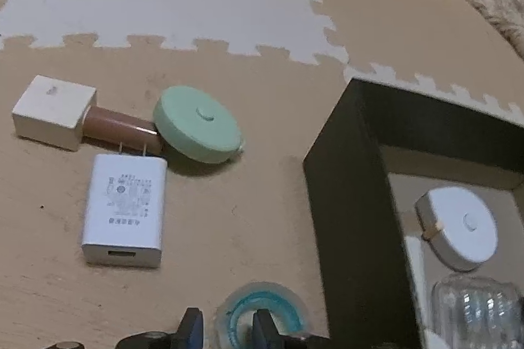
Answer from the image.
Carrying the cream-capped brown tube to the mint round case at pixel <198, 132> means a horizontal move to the right in the frame.
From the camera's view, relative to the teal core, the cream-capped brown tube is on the left.
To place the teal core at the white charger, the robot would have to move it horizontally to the left in the image.
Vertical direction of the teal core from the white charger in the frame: down
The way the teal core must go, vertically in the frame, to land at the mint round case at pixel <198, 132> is up.
